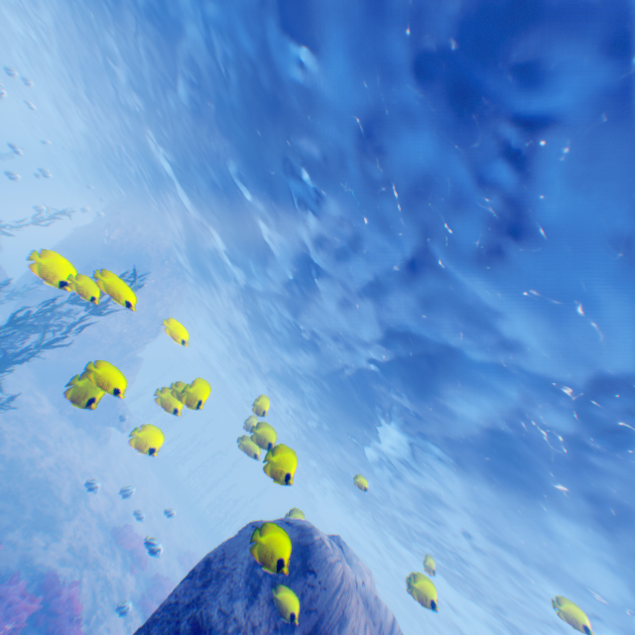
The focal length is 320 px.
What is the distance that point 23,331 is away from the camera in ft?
38.7

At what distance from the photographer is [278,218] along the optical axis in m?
12.7

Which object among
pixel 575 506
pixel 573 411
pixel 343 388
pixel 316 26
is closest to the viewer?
pixel 316 26

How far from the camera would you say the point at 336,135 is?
848 cm

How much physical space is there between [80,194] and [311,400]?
49463 mm

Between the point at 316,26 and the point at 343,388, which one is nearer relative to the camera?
the point at 316,26

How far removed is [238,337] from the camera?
2747 cm

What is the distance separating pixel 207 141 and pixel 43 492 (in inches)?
644

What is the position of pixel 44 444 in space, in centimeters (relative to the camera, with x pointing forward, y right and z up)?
(1616, -1391, -649)

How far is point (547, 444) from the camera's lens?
30.0 ft

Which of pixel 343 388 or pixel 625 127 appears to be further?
pixel 343 388

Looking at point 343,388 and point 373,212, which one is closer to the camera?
point 373,212

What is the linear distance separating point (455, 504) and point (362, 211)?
47.9 ft

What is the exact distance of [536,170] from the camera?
576 cm

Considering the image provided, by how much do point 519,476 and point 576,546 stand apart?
2.91 metres

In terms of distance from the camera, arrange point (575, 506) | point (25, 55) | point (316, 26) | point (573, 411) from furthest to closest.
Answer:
1. point (25, 55)
2. point (575, 506)
3. point (573, 411)
4. point (316, 26)

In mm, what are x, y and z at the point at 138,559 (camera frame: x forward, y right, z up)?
(16266, -9175, -12377)

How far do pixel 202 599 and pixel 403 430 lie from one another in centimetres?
1196

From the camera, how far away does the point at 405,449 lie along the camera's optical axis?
16.0 meters

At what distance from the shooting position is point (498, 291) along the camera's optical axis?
761cm

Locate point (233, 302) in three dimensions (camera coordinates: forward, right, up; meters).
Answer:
(22.92, -6.05, 1.11)

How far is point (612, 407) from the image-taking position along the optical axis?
717 cm

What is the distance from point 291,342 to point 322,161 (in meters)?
11.7
